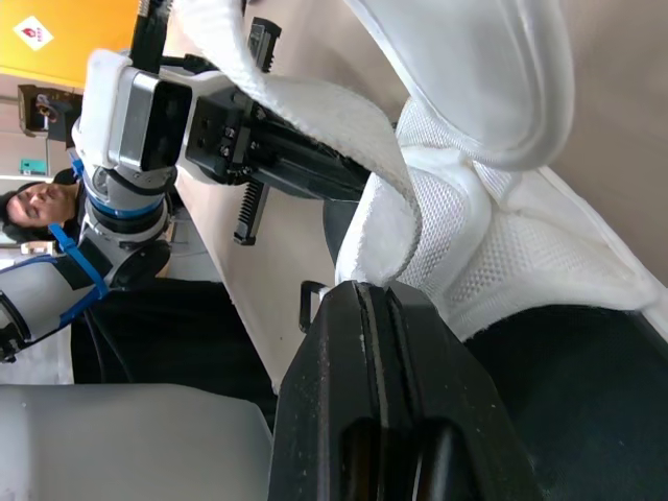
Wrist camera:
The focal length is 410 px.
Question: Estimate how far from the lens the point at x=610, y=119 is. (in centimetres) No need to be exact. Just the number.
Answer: 13

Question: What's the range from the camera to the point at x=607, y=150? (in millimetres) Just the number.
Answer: 127

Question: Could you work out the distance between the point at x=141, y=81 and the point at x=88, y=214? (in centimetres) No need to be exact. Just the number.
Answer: 20

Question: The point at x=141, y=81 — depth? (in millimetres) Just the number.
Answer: 167

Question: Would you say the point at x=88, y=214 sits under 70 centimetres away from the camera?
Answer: Yes

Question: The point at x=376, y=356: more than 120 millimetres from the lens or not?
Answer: No

